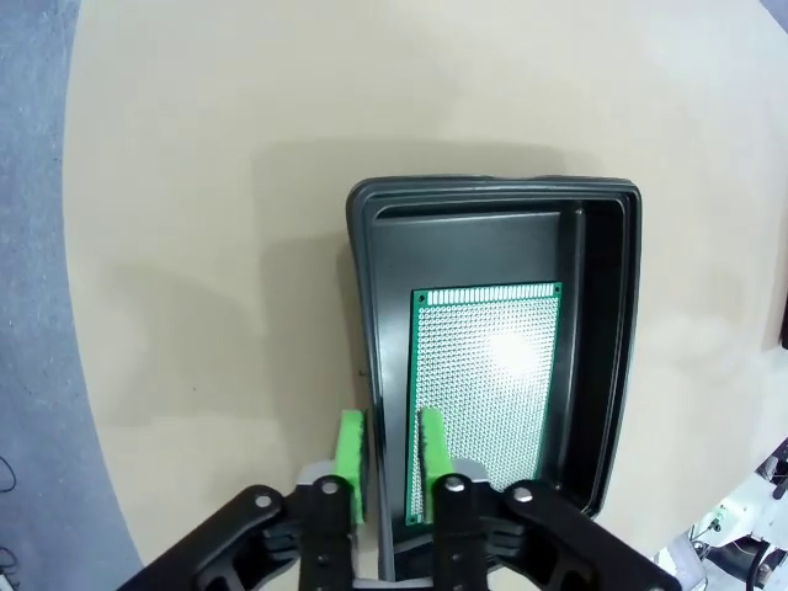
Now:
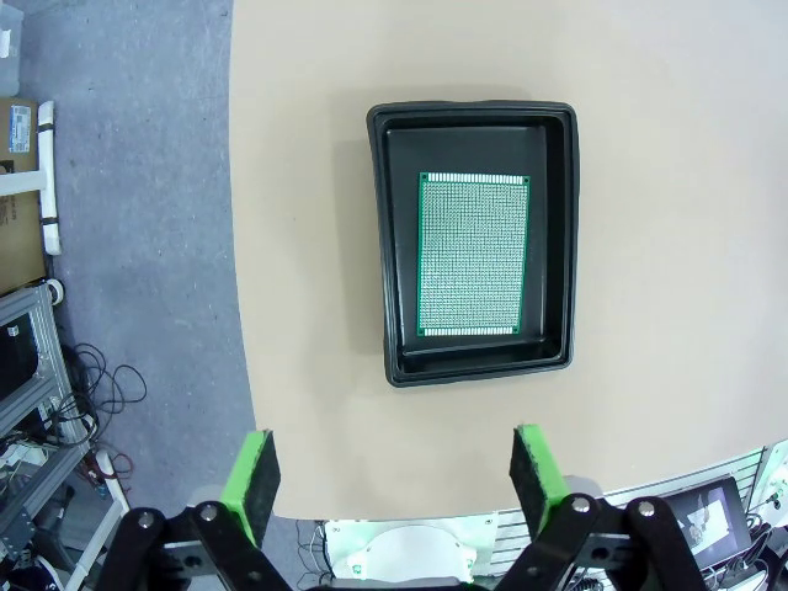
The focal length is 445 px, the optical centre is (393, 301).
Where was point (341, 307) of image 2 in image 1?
hidden
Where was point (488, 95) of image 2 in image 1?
[512, 159]
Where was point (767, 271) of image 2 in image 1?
[749, 338]
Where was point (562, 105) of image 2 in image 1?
[624, 183]
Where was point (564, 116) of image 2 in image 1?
[625, 199]
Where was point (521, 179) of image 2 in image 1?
[552, 288]
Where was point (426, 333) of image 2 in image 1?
[420, 519]
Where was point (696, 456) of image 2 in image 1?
[675, 530]
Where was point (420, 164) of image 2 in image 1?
[417, 277]
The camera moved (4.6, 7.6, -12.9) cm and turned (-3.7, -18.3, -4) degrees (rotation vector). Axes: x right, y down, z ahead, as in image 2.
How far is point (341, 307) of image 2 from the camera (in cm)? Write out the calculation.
In image 1: hidden, so can't triangulate
Depth by eye ≈ 32.2 cm
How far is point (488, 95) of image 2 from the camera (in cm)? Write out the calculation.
In image 1: (512, 159)
Lens distortion: too large to triangulate
Depth by eye ≈ 28.3 cm
